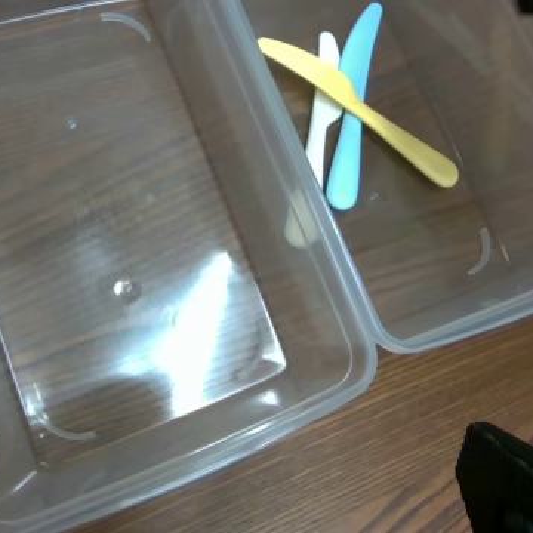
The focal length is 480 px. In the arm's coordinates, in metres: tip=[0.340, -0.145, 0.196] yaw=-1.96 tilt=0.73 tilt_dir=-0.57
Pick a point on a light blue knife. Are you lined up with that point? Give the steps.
Light blue knife: at (360, 46)
Where the gripper would land if it went straight down: (172, 407)
Gap right in the picture: about 0.130 m
Gap up in the picture: about 0.266 m
Picture right, in the arm's axes = (cos(yaw), sin(yaw)) = (cos(-1.96), sin(-1.96)) = (-0.379, -0.925)
Picture up, in the arm's axes = (-sin(yaw), cos(yaw)) = (0.925, -0.379)
Move = gap right * picture right + gap up * picture up = 0.130 * (-0.379, -0.925) + 0.266 * (0.925, -0.379) = (0.197, -0.221) m
Goal = tip + move = (0.340, -0.145) + (0.197, -0.221) = (0.537, -0.366) m
Length of the move = sqrt(0.197^2 + (-0.221)^2) = 0.296 m
Lined up (within 0.02 m)? 0.296 >= 0.02, so no
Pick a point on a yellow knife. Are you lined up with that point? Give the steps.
Yellow knife: at (293, 58)
Where the gripper would land if it went straight down: (172, 407)
Gap right in the picture: about 0.073 m
Gap up in the picture: about 0.240 m
Picture right, in the arm's axes = (cos(yaw), sin(yaw)) = (cos(-1.96), sin(-1.96)) = (-0.379, -0.925)
Picture up, in the arm's axes = (-sin(yaw), cos(yaw)) = (0.925, -0.379)
Move = gap right * picture right + gap up * picture up = 0.073 * (-0.379, -0.925) + 0.240 * (0.925, -0.379) = (0.194, -0.158) m
Goal = tip + move = (0.340, -0.145) + (0.194, -0.158) = (0.534, -0.303) m
Length of the move = sqrt(0.194^2 + (-0.158)^2) = 0.250 m
Lined up (within 0.02 m)? 0.250 >= 0.02, so no
